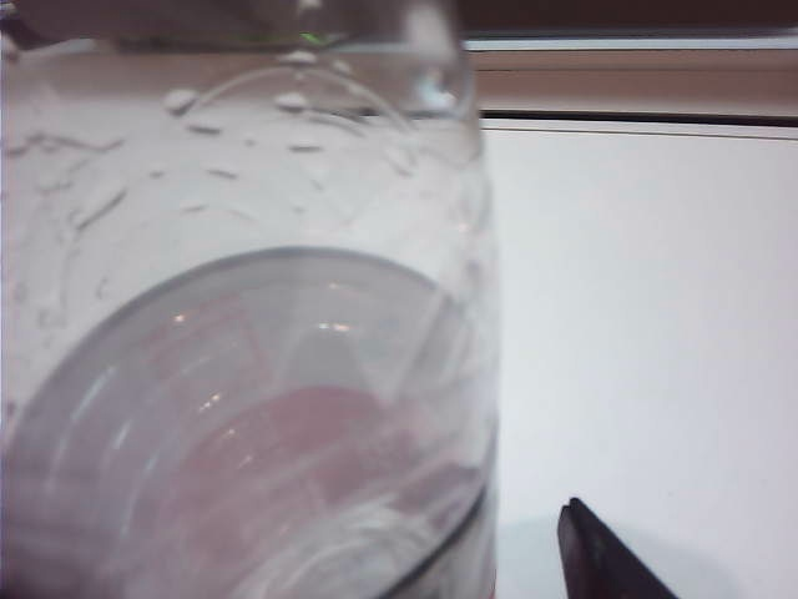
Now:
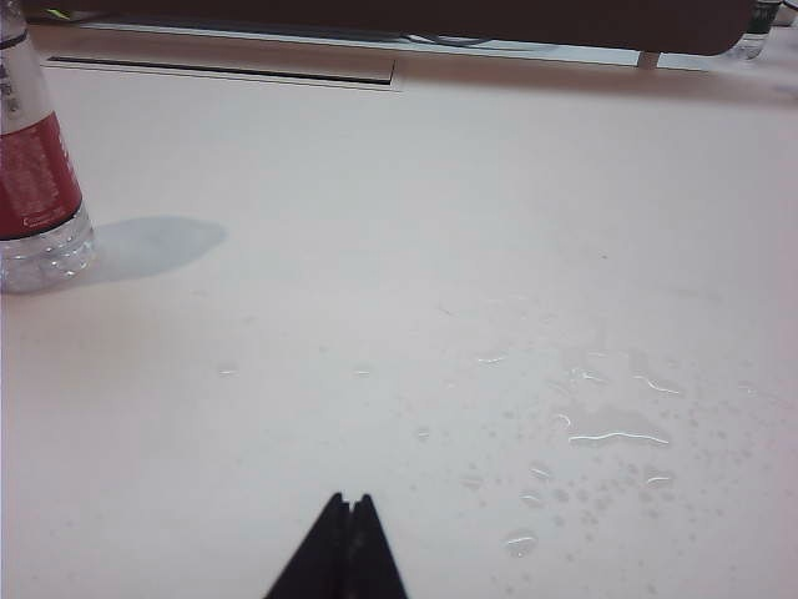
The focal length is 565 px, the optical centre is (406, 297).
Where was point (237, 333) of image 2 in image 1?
out of view
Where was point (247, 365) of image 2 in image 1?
out of view
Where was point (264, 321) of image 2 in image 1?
out of view
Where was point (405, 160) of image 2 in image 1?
out of view
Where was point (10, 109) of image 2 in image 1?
out of view
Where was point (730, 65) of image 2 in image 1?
out of view
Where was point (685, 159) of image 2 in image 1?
out of view
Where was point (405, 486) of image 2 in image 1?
out of view
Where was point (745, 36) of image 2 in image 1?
out of view
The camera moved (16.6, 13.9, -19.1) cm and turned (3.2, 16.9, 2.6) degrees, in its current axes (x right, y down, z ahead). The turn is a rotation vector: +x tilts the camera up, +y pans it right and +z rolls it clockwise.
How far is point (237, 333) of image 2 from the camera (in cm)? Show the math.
In image 1: out of view, so can't triangulate
Estimated depth ≈ 29.5 cm
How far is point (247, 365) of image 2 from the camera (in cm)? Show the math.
In image 1: out of view, so can't triangulate
Estimated depth ≈ 27.8 cm
